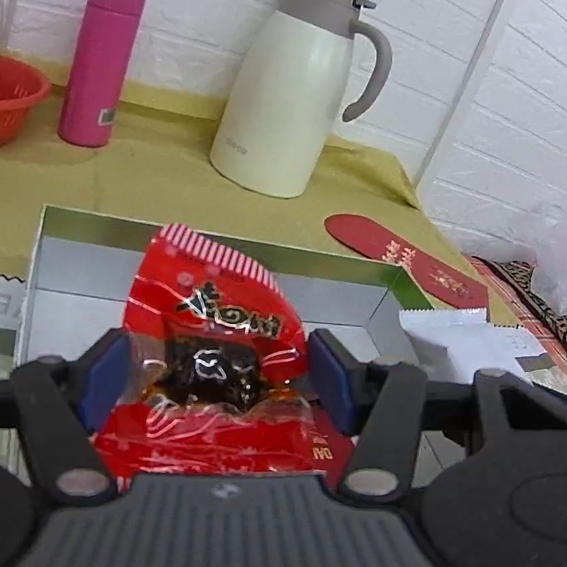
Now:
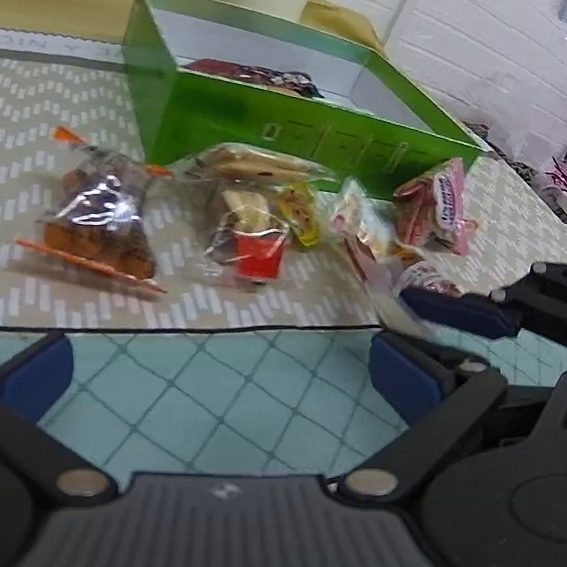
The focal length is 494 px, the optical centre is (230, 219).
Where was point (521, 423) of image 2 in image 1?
on the gripper
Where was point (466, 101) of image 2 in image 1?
[507, 238]
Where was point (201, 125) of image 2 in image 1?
out of view
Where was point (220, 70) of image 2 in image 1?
hidden
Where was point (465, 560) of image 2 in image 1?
on the gripper
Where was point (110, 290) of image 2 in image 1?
out of view
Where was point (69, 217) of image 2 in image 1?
out of view
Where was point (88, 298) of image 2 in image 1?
out of view
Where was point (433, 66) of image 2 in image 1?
[472, 205]
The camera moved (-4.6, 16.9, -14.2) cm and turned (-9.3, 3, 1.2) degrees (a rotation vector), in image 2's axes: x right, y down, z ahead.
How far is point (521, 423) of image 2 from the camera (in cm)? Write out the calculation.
In image 1: it moves with the camera, so can't triangulate
Depth by eye ~ 7.9 cm
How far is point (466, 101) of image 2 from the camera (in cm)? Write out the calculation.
In image 1: (507, 238)
Lens distortion: too large to triangulate
Depth by eye ~ 110.7 cm
